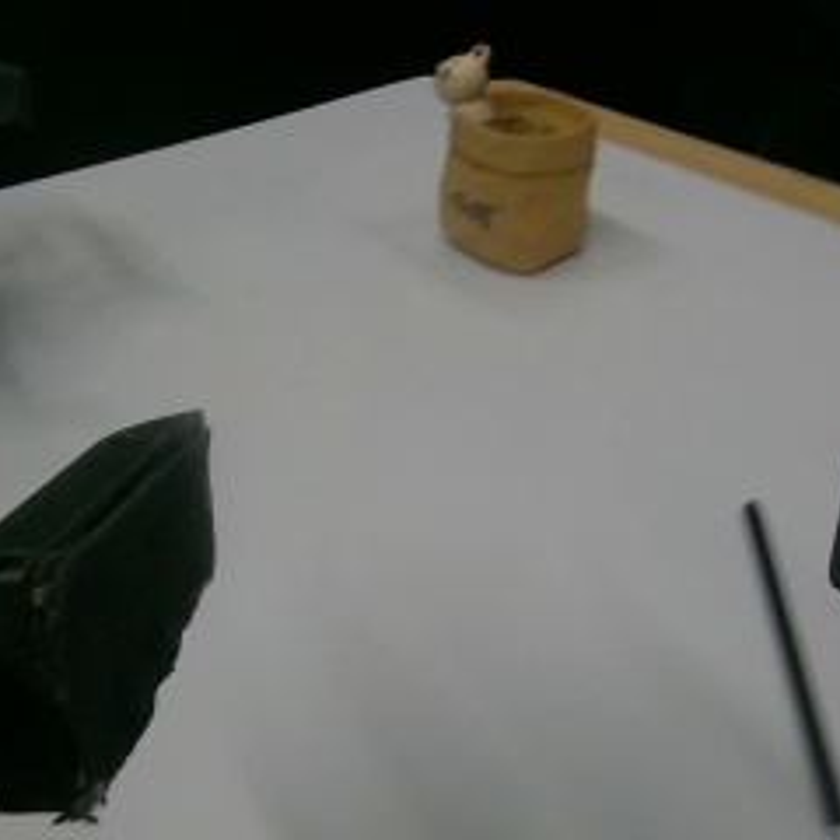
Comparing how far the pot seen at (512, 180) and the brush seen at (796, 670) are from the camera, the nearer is the brush.
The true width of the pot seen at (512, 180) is 7.6 cm.
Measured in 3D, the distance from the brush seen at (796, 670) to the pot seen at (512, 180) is 25.4 cm.
